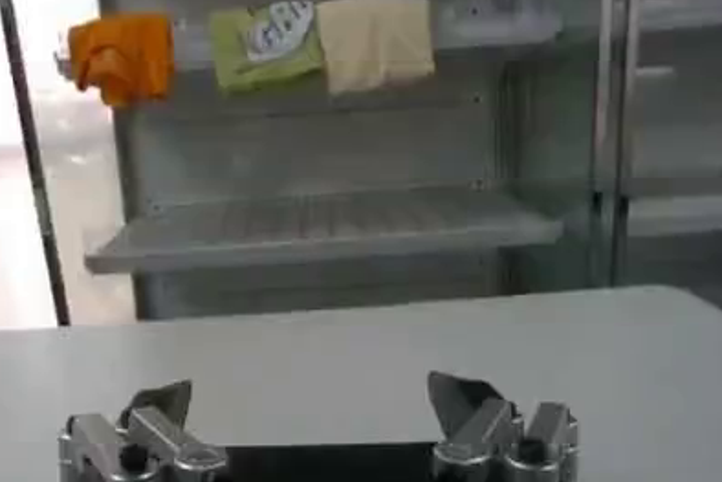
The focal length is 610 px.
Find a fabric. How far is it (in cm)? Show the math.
Location: (264, 41)
Edge pixels: (213, 55), (318, 38)
Apparent size = √((318 − 213)² + (55 − 38)²) = 106 px
Physical size ≈ 18.5 cm
Depth = focal length × physical size ÷ apparent size = 610 × 18.5 ÷ 106 = 106.5 cm
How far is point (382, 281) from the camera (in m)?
1.519
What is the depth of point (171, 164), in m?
1.501
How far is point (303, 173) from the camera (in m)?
1.493
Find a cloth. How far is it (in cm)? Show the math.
Location: (374, 26)
Edge pixels: (323, 48), (429, 35)
Apparent size = √((429 − 323)² + (48 − 35)²) = 107 px
Physical size ≈ 18.4 cm
Depth = focal length × physical size ÷ apparent size = 610 × 18.4 ÷ 107 = 104.9 cm
